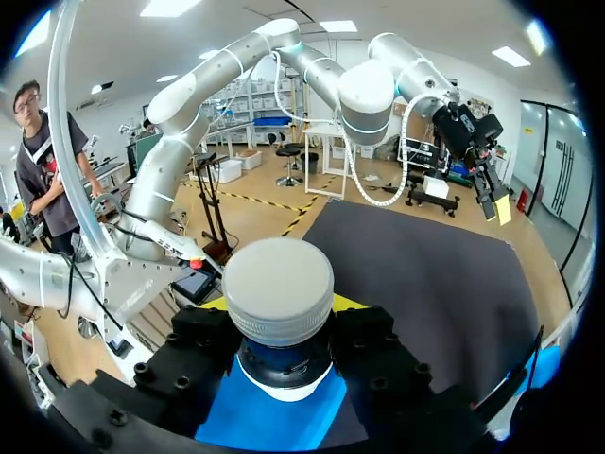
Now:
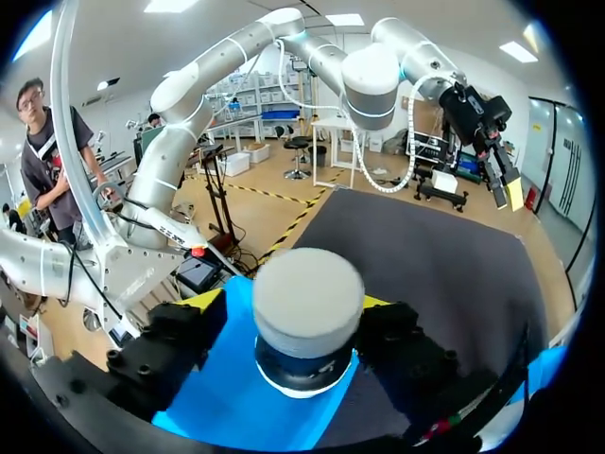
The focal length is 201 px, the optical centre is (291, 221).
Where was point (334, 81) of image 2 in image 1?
[329, 96]
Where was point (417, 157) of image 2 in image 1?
[409, 163]
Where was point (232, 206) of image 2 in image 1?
[224, 214]
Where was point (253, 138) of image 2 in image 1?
[245, 145]
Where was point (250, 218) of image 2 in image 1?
[242, 225]
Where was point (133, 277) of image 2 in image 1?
[133, 289]
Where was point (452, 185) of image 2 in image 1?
[443, 191]
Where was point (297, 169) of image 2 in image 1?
[289, 176]
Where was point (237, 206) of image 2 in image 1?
[230, 213]
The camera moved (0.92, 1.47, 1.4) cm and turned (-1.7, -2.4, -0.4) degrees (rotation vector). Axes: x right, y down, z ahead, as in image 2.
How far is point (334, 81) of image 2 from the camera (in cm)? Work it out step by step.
In image 1: (329, 96)
Lens distortion: too large to triangulate
Depth ≈ 33.9 cm
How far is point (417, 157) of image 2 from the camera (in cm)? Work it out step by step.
In image 1: (409, 163)
Lens distortion: too large to triangulate
Depth ≈ 268.9 cm
